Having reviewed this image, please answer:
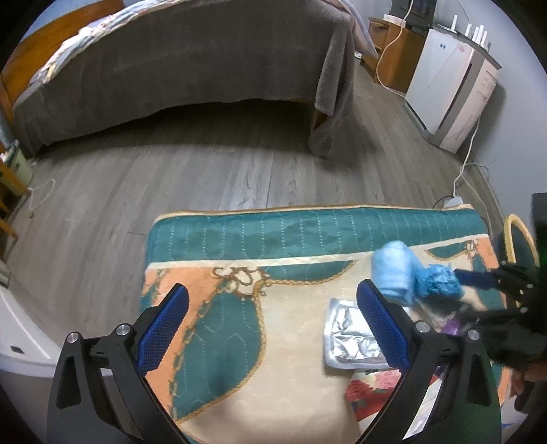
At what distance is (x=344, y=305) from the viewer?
180 mm

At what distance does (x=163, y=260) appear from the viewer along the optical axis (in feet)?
0.618

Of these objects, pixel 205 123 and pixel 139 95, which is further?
pixel 205 123

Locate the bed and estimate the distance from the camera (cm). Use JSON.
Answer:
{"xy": [191, 58], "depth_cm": 41.2}

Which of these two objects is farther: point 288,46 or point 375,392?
point 288,46

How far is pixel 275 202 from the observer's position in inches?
20.54

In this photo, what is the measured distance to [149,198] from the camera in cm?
51.1

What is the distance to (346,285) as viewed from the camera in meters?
0.190

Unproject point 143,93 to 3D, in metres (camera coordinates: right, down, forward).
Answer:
(-0.430, -0.436, 0.490)

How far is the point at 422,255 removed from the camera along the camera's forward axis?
0.669 feet

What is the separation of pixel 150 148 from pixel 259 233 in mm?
646

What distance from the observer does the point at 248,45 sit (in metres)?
0.383

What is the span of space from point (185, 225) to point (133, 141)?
698 mm

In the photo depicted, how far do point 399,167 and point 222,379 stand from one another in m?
0.762

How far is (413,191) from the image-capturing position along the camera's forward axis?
0.577 metres

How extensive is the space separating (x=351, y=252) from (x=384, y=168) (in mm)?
547

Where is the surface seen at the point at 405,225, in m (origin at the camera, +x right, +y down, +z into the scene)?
(0.156, 0.000, 0.217)

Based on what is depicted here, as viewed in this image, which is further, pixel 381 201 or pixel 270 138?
pixel 270 138
